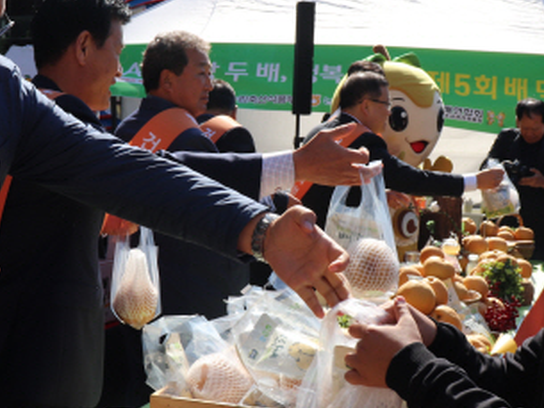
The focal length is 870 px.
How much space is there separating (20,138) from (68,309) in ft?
2.07

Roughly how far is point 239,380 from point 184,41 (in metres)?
2.17

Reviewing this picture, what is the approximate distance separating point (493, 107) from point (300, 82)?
219 centimetres

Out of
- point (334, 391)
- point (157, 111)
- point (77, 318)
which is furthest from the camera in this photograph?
point (157, 111)

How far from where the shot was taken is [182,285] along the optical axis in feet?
12.7

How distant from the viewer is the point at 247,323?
2.36 meters

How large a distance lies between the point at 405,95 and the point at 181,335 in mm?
4020

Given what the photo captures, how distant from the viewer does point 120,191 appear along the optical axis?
203cm

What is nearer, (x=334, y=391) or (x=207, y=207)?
(x=334, y=391)

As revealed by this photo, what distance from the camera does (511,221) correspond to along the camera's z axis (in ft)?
26.4

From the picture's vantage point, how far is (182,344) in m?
2.21

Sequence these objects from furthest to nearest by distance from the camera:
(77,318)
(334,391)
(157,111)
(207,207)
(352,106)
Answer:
(352,106)
(157,111)
(77,318)
(207,207)
(334,391)

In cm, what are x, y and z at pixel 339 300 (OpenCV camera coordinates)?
(14, 20, 185)

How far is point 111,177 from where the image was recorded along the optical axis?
2037 millimetres

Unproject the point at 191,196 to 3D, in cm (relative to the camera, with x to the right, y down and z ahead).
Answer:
(-18, -2, 198)

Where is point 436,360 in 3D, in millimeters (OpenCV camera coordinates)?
(281, 269, 1506)

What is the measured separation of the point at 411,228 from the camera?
4.95 meters

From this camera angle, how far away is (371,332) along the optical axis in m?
1.55

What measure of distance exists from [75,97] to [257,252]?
104cm

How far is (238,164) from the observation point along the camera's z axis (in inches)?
108

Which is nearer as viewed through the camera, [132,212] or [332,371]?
[332,371]

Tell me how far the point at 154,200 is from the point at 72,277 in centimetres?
60
